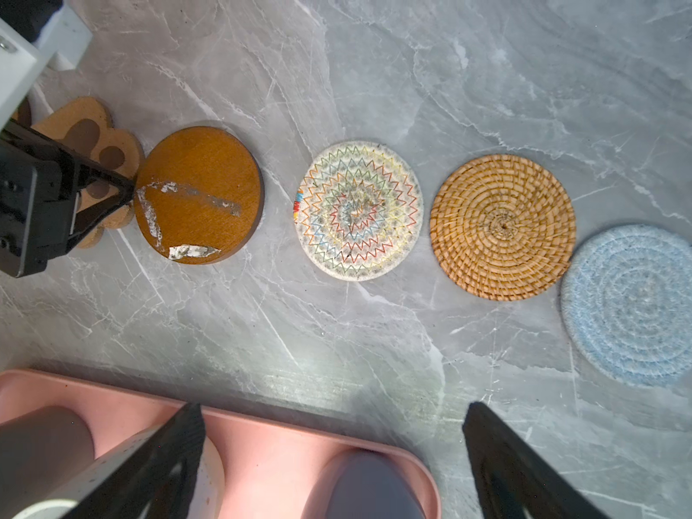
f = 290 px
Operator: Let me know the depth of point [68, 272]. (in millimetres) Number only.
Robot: 251
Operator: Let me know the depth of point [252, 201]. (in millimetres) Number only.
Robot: 235
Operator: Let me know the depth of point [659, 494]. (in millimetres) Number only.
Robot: 216
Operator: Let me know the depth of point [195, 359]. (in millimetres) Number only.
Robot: 241
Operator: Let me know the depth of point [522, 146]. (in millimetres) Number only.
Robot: 235
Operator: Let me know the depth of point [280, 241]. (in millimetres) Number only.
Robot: 241
